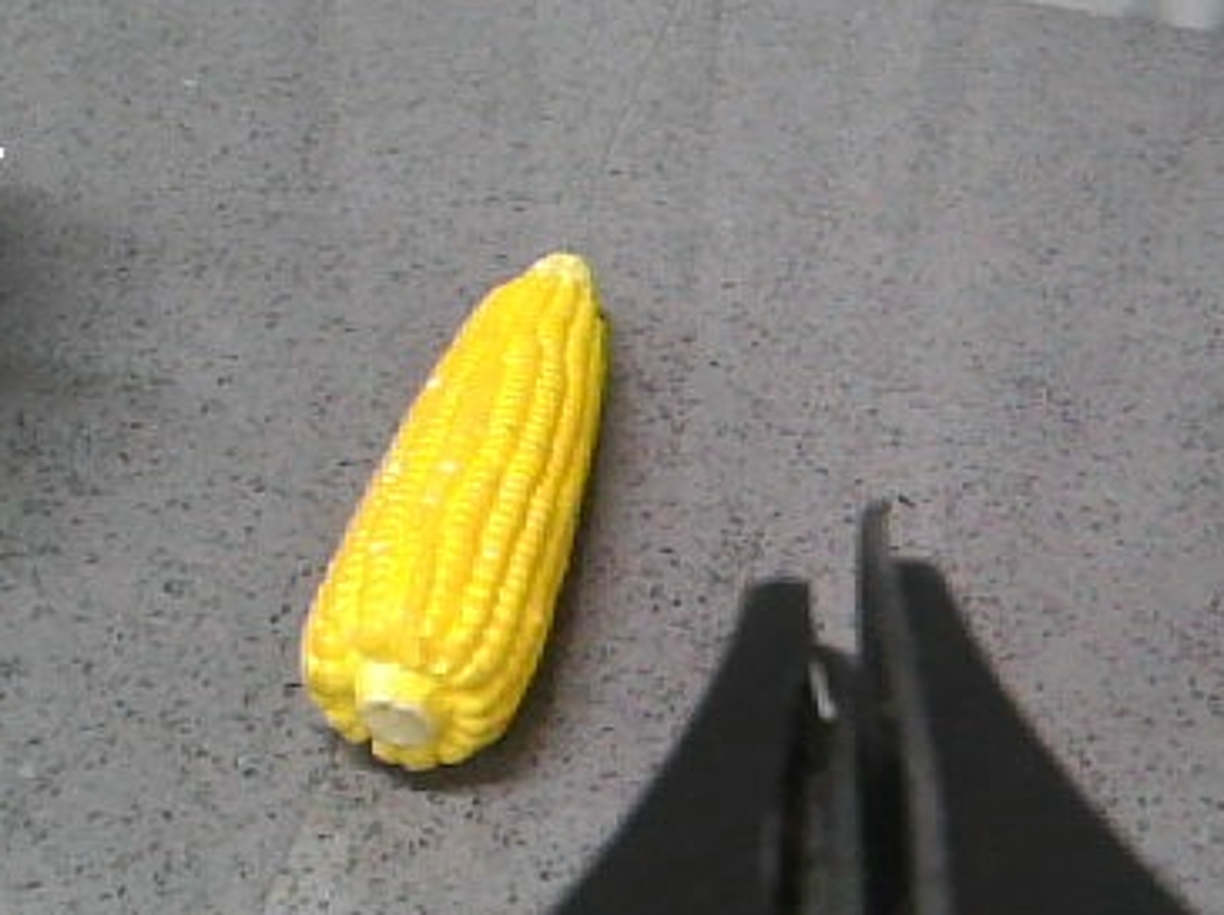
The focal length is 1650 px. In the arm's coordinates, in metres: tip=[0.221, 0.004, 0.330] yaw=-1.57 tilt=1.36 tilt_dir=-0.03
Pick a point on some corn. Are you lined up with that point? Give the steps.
Corn: pixel (430, 621)
Going straight down, the gripper lands: below the image
Gap right in the image ≈ -0.070 m
Gap up in the image ≈ 0.177 m
Image right, in the arm's axes = (cos(yaw), sin(yaw)) = (cos(-1.57), sin(-1.57)) = (0.001, -1.000)
Image up, in the arm's axes = (-sin(yaw), cos(yaw)) = (1.000, 0.001)
Move = gap right · image right + gap up · image up = -0.070 · (0.001, -1.000) + 0.177 · (1.000, 0.001) = (0.177, 0.070) m
Target = tip + move = (0.221, 0.004) + (0.177, 0.070) = (0.398, 0.074) m
Length of the move = √(0.177² + 0.070²) = 0.190 m
Lined up (within 0.02 m)? 0.190 ≥ 0.02, so no
